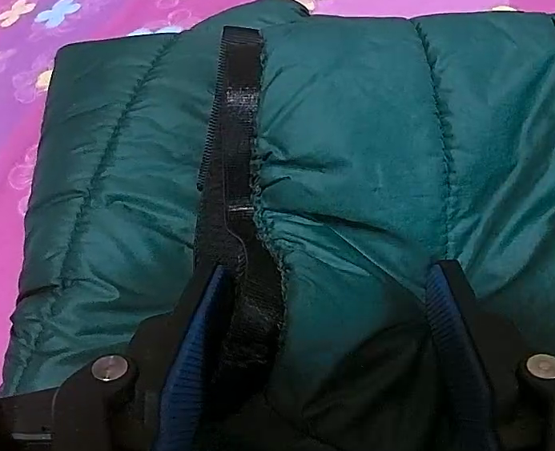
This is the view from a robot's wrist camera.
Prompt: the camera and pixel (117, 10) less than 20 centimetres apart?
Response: no

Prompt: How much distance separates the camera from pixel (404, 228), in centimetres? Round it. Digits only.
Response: 12

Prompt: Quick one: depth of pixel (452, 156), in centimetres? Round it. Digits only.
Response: 12

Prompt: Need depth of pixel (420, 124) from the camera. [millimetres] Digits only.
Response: 124

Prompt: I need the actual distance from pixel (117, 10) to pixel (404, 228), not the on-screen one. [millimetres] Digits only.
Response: 272

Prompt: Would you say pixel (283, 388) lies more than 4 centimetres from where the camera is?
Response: yes

